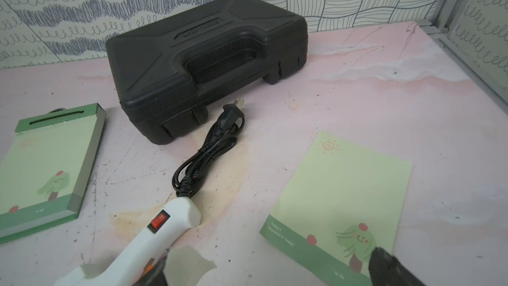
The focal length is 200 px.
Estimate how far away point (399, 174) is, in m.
0.177
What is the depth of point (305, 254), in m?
0.148
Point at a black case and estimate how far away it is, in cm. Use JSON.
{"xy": [188, 58], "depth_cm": 22.4}
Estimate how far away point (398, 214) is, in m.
0.157
